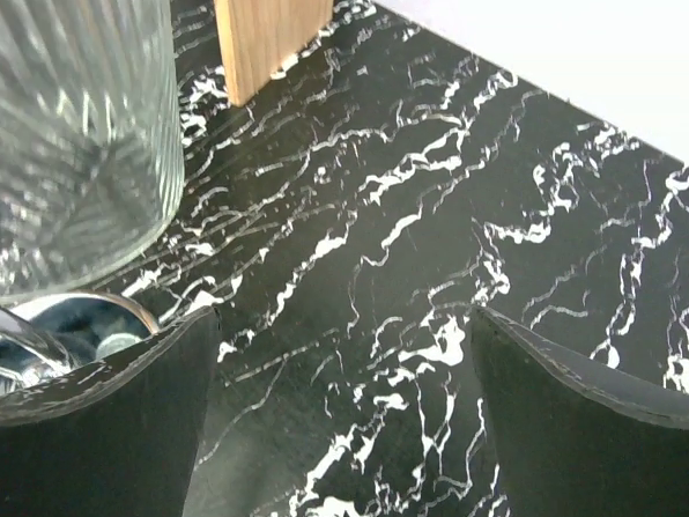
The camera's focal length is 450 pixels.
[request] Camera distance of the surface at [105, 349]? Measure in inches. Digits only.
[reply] 12.0
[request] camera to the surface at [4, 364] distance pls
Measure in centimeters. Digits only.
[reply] 28.2
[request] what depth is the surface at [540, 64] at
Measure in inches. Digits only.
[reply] 20.4
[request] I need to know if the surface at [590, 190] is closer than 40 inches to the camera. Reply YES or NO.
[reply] YES
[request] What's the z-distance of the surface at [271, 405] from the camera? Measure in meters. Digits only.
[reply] 0.305
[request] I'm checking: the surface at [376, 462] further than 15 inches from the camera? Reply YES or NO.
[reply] NO
